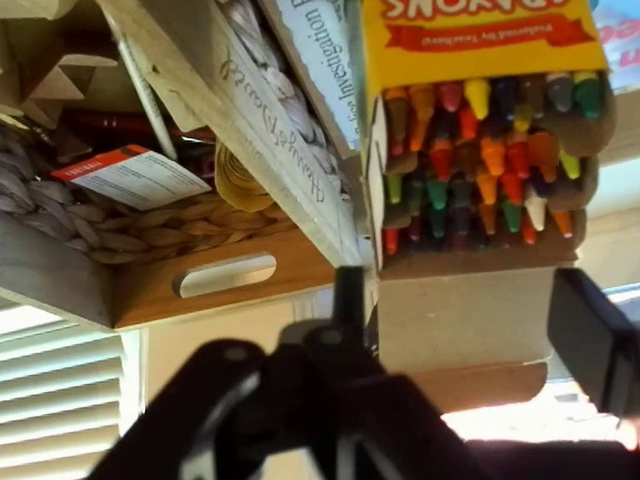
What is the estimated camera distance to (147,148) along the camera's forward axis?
15.16 inches

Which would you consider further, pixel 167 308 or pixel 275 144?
pixel 167 308

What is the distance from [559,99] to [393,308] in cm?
9.4

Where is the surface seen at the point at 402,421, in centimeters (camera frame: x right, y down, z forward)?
(1.2, 2.7, 9.1)

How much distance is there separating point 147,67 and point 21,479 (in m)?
0.382

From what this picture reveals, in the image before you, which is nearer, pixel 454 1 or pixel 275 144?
pixel 454 1

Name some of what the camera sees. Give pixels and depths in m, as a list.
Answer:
- brown rectangular wooden tray [202,71]: 0.206 m
- yellow-and-green rectangular cardboard crayon box [486,28]: 0.193 m
- many-coloured crayons [494,157]: 0.196 m

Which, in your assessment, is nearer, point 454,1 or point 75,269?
point 454,1

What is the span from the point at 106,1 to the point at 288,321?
328 millimetres

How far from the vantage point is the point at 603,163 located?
1.303 feet

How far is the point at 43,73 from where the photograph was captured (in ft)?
1.065

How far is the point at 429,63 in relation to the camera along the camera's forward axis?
0.189 m

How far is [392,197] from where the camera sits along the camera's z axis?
0.199 meters

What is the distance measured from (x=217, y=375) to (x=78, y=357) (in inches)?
18.81

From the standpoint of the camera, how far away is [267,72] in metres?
0.275

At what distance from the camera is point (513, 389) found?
0.259m

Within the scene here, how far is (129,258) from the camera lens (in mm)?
452

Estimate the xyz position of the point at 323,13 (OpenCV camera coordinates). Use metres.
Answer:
(0.002, -0.103, 0.279)
